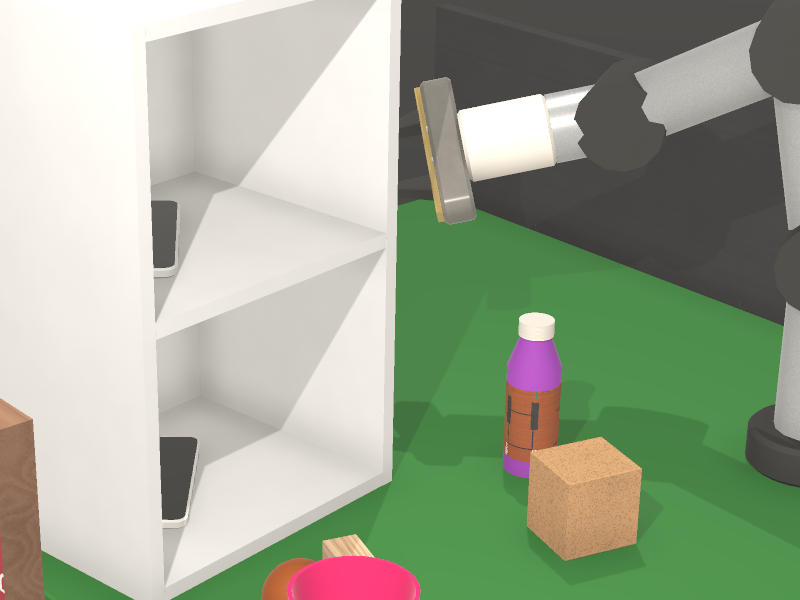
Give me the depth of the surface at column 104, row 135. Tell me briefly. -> Looks like 1.27 m.
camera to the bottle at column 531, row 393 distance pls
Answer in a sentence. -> I'd estimate 1.56 m.
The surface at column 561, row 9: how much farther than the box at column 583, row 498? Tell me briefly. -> Roughly 4.84 m.
